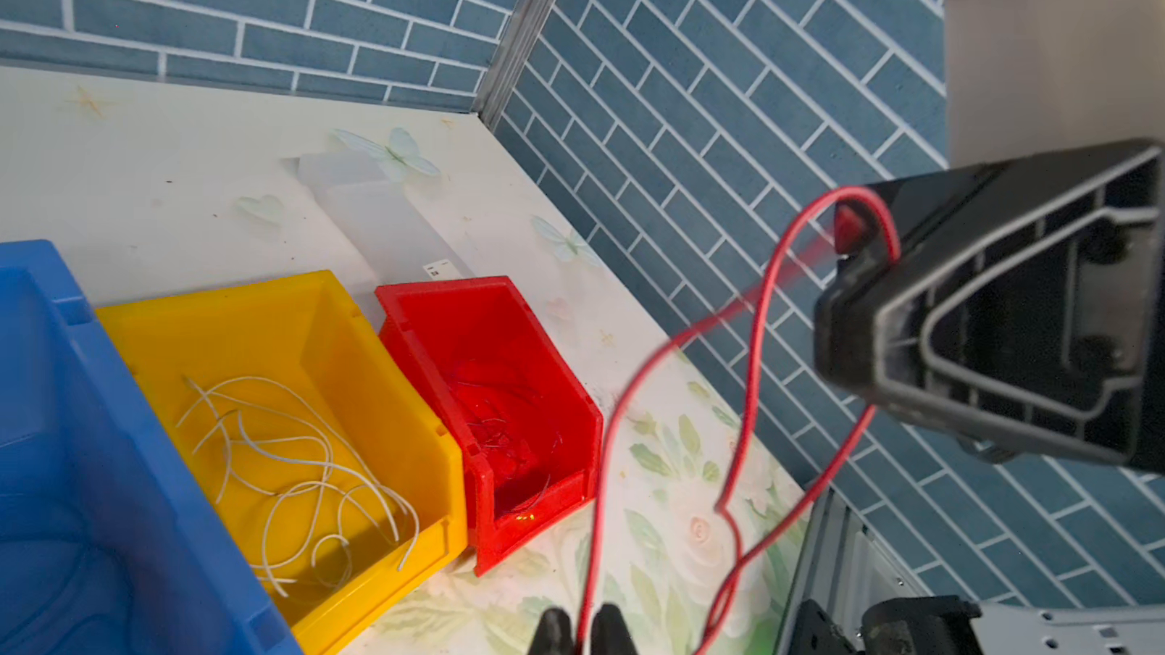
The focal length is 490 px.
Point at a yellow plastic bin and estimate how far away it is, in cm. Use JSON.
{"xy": [290, 331], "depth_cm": 30.3}
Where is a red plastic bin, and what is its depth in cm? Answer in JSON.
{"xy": [464, 337], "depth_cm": 40.9}
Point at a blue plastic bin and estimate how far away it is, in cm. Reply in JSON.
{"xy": [92, 618], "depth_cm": 21.3}
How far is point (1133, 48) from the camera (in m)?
0.101
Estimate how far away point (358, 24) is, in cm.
53.9
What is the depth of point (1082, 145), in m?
0.115
